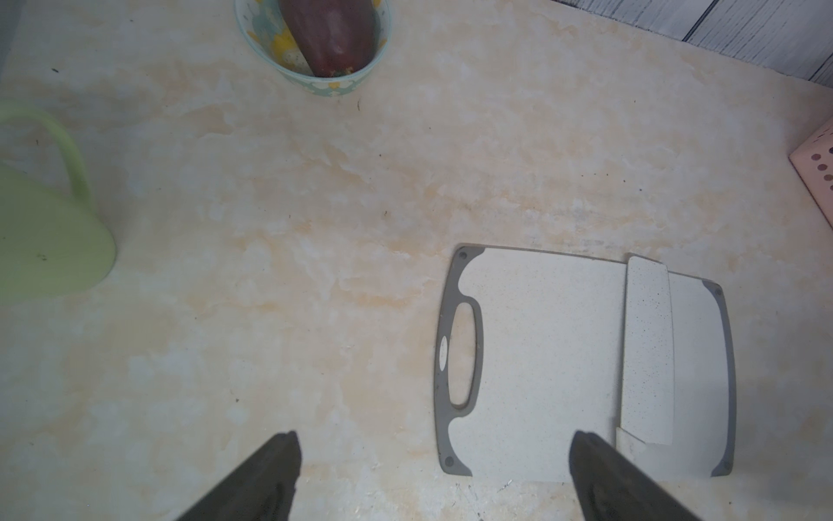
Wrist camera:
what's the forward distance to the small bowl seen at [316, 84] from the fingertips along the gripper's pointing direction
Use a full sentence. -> Looking down the gripper's axis, the fingertips are behind the small bowl seen at [316, 84] by 214 mm.
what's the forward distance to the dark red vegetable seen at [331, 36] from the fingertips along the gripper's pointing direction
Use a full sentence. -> Looking down the gripper's axis, the fingertips are behind the dark red vegetable seen at [331, 36] by 213 mm.
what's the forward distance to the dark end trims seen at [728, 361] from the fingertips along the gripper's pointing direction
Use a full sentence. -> Looking down the gripper's axis, the fingertips are behind the dark end trims seen at [728, 361] by 190 mm.
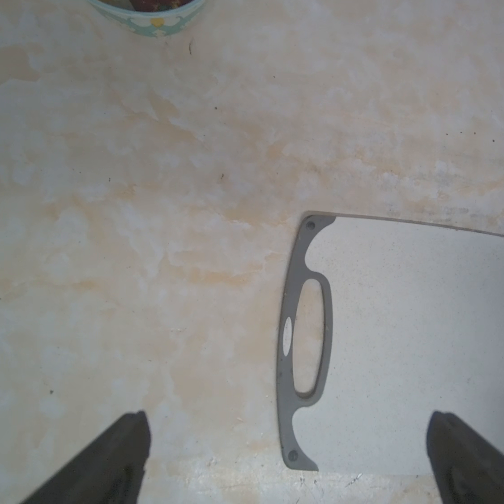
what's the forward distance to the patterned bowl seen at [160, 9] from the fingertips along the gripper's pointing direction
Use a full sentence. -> Looking down the gripper's axis, the fingertips are behind the patterned bowl seen at [160, 9] by 194 mm.
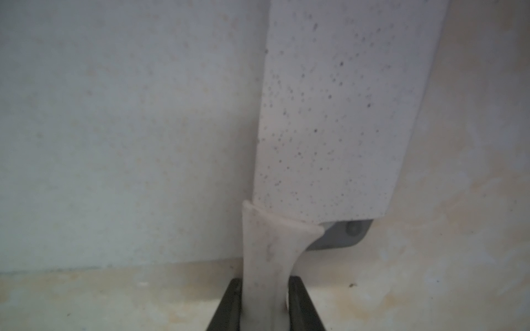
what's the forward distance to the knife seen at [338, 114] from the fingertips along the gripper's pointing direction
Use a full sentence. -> Looking down the gripper's axis, the fingertips are behind the knife seen at [338, 114] by 5 mm.
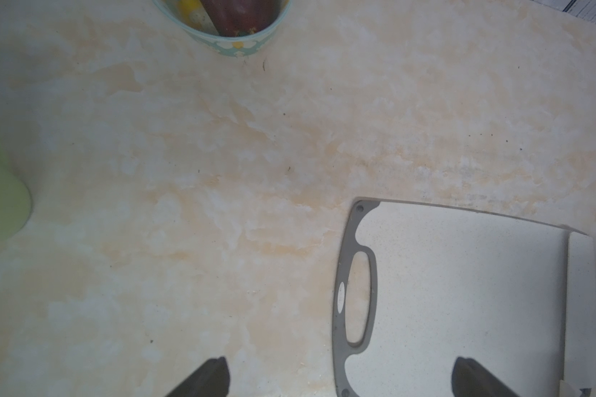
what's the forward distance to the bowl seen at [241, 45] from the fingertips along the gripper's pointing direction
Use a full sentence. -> Looking down the gripper's axis, the fingertips are behind the bowl seen at [241, 45] by 186 mm.
